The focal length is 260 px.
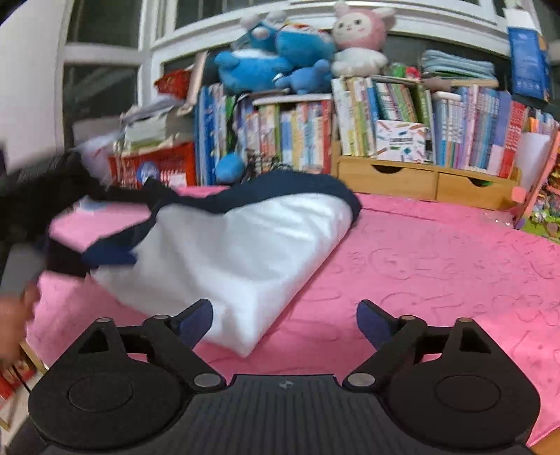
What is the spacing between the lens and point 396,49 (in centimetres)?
57.4

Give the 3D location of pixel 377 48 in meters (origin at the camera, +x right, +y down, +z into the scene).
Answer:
(0.240, -0.512, 0.524)

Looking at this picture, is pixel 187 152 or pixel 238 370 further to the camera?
pixel 187 152

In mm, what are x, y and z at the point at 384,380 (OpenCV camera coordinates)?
(25, 34, 56)

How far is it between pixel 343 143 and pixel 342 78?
0.175m

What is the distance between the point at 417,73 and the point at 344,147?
0.308 m

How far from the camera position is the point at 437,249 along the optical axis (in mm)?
330

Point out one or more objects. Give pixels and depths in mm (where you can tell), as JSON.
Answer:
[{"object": "shirt", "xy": [238, 252]}, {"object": "pink cloth", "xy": [438, 252], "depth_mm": 319}, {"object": "red basket", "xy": [161, 166], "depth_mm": 689}]

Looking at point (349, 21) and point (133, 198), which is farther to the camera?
point (349, 21)

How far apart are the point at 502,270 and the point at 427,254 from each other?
0.117 meters

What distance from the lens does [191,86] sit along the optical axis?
0.589 meters

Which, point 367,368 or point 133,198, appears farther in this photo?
point 133,198

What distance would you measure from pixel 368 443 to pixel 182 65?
1106mm

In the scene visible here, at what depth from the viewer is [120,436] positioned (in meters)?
0.032

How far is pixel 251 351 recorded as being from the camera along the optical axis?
0.186 meters

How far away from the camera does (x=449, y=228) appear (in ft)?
1.309

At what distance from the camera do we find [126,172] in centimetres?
72.7

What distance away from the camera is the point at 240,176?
65.5 centimetres
